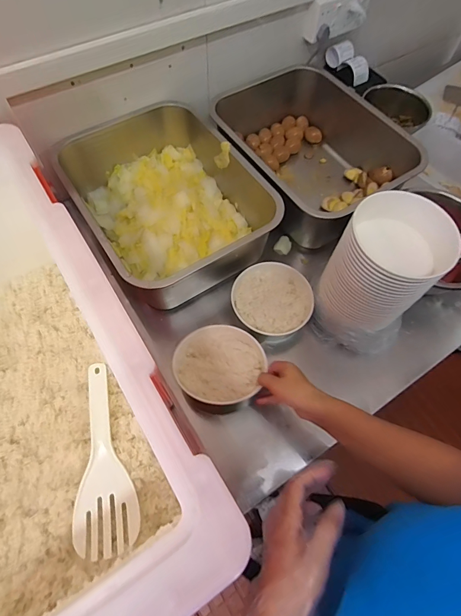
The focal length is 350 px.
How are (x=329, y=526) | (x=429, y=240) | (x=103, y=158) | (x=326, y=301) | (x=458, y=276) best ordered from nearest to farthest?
(x=329, y=526)
(x=429, y=240)
(x=326, y=301)
(x=458, y=276)
(x=103, y=158)

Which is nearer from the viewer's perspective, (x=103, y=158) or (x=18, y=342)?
(x=18, y=342)

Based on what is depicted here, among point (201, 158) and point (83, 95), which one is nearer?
point (83, 95)

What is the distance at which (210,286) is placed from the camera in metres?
0.757

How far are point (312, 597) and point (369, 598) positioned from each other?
0.150 feet

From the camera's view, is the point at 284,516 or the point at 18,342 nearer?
the point at 284,516

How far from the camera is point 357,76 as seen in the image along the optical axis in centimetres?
95.0

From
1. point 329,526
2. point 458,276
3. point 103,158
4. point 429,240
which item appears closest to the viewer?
point 329,526

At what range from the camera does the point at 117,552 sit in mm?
488

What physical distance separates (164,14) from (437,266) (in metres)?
0.689

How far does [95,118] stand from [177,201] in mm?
238

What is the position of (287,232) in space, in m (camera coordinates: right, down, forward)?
(0.132, -0.176, 0.822)

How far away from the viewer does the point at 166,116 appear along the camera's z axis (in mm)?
820

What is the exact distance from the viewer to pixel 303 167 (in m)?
0.941

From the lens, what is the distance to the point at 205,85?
849mm

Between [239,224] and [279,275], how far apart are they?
0.553 ft

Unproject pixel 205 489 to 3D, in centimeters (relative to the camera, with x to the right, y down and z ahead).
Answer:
(-2.2, 15.9, 30.9)

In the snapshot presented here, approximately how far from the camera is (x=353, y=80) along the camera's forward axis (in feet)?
3.140

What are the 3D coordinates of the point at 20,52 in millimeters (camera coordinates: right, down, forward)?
(-348, -423, 585)

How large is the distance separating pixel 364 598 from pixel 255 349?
1.296ft

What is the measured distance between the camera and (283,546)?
32.3 cm

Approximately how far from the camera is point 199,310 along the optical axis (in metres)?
0.757

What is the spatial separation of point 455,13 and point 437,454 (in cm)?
164.3
